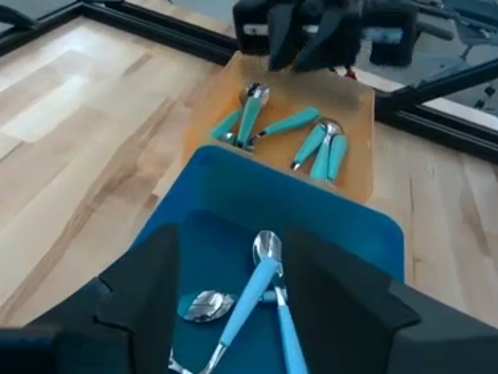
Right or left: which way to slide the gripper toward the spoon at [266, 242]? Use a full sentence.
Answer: Relative to the end effector, the spoon at [266, 242] falls on the right.
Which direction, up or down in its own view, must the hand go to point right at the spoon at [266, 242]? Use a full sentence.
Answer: For the fingers to point right at the spoon at [266, 242], the wrist-cam view says move down.
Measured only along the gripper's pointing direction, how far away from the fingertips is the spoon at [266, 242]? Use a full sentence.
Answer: Ignoring sideways offset, the spoon at [266, 242] is ahead of the fingertips along the gripper's axis by 23.0 cm.
